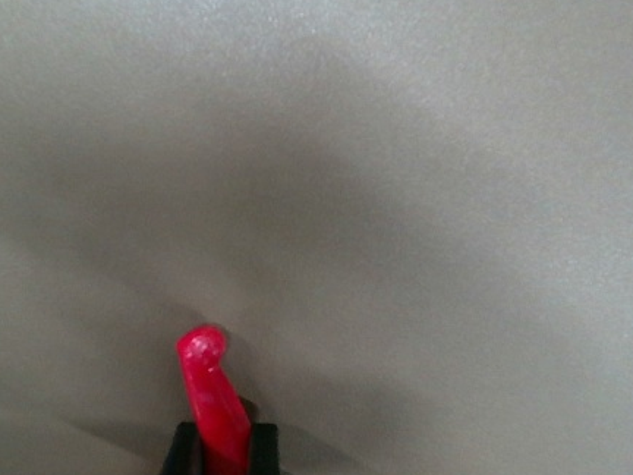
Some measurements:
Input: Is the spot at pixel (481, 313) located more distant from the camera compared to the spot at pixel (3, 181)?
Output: Yes
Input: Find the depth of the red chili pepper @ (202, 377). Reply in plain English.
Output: Roughly 14.5 centimetres.
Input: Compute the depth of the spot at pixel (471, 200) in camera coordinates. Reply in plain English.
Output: The spot at pixel (471, 200) sits about 14.8 centimetres away.
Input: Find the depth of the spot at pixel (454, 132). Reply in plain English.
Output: It's 14.2 centimetres away.
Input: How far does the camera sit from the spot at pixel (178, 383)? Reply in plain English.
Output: The depth is 15.2 centimetres.
